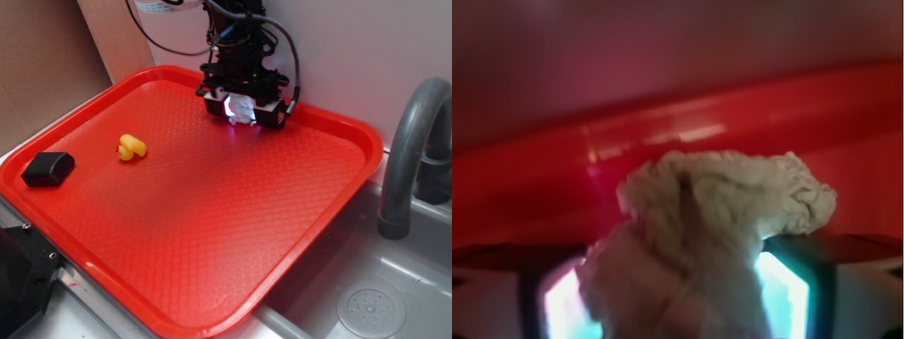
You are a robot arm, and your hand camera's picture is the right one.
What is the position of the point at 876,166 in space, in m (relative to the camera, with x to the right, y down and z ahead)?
(0.079, -0.002, 0.081)

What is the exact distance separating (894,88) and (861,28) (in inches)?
1.06

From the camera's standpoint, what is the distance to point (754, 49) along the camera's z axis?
7.9 cm

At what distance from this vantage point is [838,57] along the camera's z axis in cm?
8.1

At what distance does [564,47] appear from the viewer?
0.07m

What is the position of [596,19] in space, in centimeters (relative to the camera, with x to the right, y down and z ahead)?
(-2.4, -5.2, 7.6)

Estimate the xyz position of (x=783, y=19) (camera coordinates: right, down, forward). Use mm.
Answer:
(42, -56, 80)

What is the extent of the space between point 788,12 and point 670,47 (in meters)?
0.05

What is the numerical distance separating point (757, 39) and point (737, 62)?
0.039ft

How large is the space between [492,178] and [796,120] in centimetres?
10.6

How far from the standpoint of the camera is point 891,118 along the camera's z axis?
0.08 m

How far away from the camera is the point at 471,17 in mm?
73

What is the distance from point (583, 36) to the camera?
76mm

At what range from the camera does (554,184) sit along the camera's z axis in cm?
7.6

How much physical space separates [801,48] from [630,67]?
2.41 inches

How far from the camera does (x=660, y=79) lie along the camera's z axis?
0.253ft

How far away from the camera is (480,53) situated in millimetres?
73
